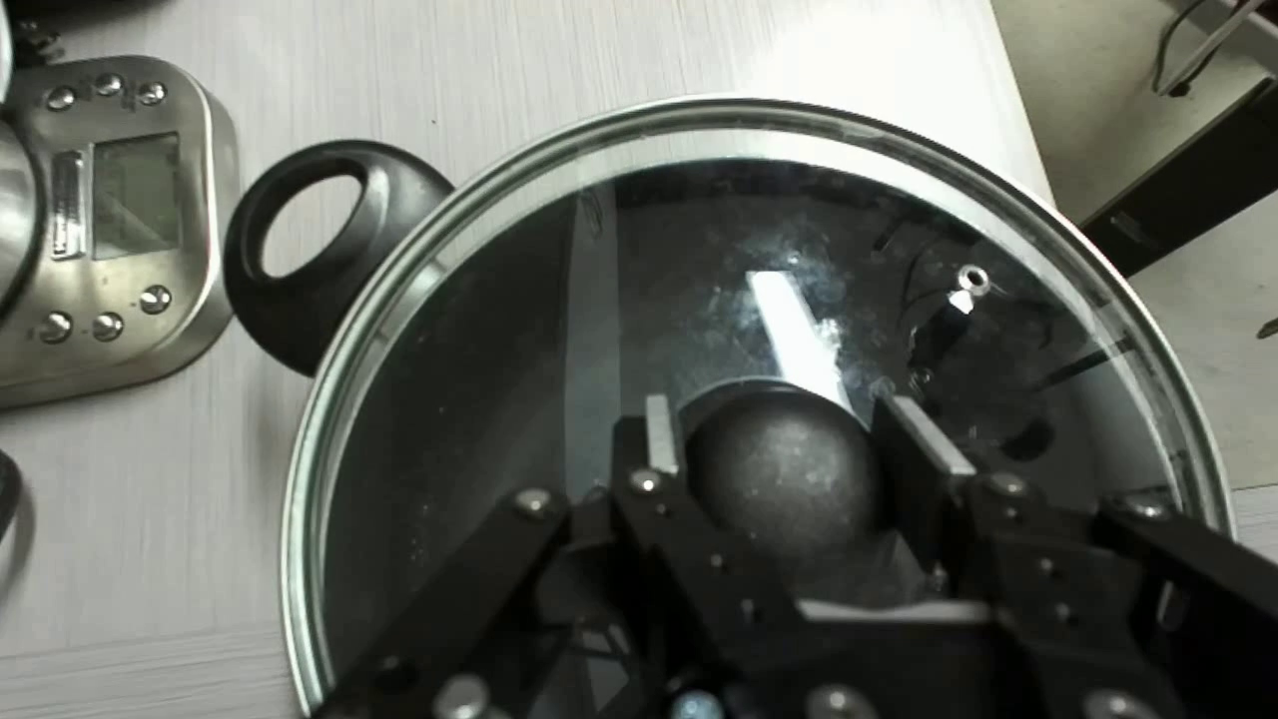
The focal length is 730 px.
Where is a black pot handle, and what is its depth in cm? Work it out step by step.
Location: (291, 308)
Edges: (245, 328), (384, 144)
Size in the image = sqrt((384 - 245)^2 + (328 - 144)^2) = 231 px
Physical size: about 7.7 cm
Distance = focal length * physical size / size in the image = 730 * 7.7 / 231 = 24.3 cm
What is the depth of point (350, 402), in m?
0.214
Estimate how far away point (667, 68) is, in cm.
37.9
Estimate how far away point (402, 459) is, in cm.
21.4
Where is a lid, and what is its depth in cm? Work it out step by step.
Location: (721, 243)
Edges: (300, 440), (1121, 282)
Size in the image = sqrt((1121 - 300)^2 + (440 - 282)^2) = 836 px
Physical size: about 24.2 cm
Distance = focal length * physical size / size in the image = 730 * 24.2 / 836 = 21.1 cm
